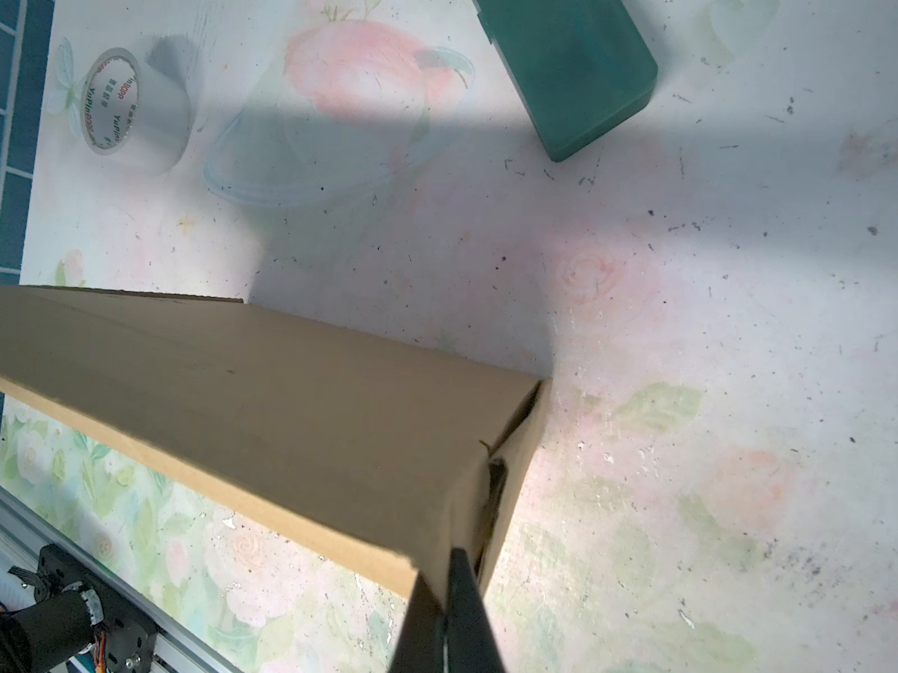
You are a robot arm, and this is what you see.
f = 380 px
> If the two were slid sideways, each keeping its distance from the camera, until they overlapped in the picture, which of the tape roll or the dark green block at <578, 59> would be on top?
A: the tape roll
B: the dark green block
B
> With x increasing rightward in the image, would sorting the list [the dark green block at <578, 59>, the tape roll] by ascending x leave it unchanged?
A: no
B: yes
A
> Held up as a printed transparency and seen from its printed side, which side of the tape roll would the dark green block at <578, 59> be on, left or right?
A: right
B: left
A
